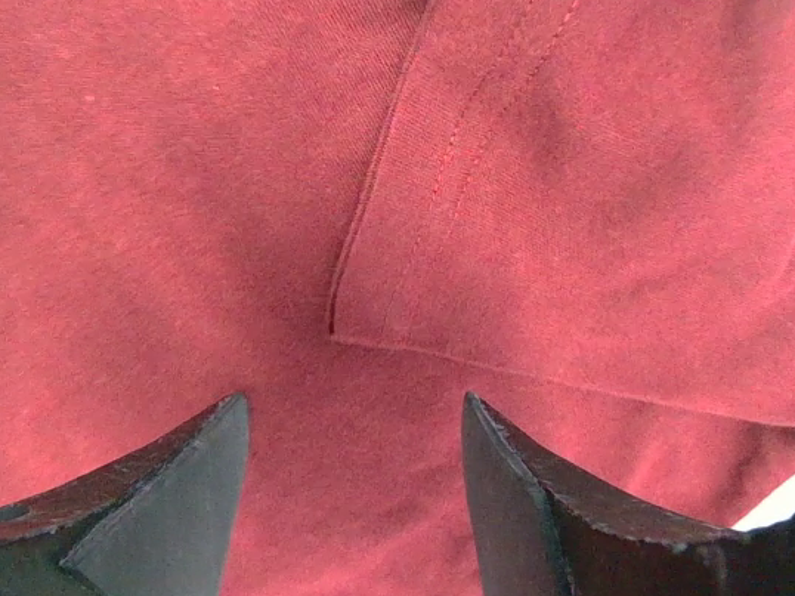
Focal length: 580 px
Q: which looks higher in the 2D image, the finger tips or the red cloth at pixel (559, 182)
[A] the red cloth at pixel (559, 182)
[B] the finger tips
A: A
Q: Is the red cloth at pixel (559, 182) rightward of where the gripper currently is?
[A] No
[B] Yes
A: B
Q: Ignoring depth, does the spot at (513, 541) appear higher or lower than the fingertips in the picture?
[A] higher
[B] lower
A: B
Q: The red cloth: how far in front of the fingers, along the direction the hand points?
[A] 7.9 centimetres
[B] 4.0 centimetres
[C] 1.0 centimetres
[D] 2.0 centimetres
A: B
